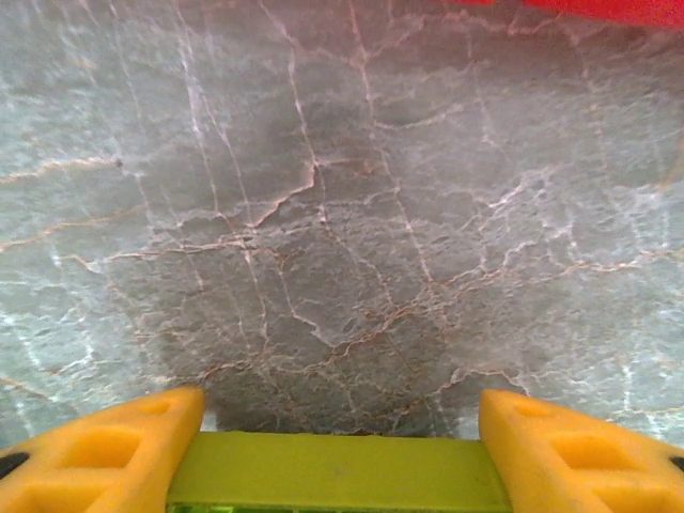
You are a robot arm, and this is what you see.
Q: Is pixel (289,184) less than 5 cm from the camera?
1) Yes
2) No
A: 2
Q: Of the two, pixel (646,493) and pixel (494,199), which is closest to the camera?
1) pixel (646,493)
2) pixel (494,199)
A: 1
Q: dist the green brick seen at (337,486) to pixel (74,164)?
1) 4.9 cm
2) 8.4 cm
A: 2
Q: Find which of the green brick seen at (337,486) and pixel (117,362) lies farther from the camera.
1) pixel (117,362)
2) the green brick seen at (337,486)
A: 1
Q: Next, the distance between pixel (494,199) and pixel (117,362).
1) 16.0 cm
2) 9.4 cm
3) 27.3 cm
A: 2
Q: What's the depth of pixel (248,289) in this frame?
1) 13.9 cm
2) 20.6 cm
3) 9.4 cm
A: 3
